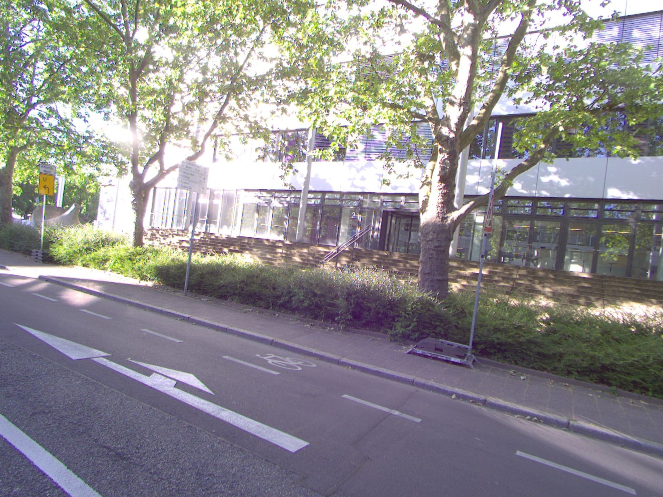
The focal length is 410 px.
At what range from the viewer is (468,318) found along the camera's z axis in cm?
828

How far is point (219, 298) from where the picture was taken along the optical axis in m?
10.8

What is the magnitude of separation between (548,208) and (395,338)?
1645cm

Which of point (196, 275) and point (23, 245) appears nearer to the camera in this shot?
point (196, 275)

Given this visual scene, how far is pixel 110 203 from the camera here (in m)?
34.8

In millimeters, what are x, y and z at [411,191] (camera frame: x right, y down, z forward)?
(4165, -2871, 21905)

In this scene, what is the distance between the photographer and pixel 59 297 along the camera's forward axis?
8.88 metres

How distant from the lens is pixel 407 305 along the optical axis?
8469mm

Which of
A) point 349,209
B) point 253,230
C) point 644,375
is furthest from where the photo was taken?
point 253,230

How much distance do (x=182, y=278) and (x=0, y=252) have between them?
1123cm

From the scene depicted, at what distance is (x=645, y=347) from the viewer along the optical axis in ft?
23.6

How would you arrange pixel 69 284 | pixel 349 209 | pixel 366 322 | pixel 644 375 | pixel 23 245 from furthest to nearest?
pixel 349 209 → pixel 23 245 → pixel 69 284 → pixel 366 322 → pixel 644 375

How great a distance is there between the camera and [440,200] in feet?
29.0

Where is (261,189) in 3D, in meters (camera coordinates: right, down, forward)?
(-4.65, -3.71, 26.77)

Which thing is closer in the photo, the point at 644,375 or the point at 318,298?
the point at 644,375

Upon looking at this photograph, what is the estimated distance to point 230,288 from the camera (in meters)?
10.7

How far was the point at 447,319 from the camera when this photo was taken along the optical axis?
7.95 m

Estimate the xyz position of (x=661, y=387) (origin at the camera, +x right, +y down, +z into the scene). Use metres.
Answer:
(5.01, 2.05, 6.48)

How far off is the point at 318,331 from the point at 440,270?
285 cm

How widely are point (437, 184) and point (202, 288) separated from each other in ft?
21.9

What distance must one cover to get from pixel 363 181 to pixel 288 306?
14.7 meters

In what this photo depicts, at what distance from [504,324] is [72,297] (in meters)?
9.37

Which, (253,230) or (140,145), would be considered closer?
(140,145)
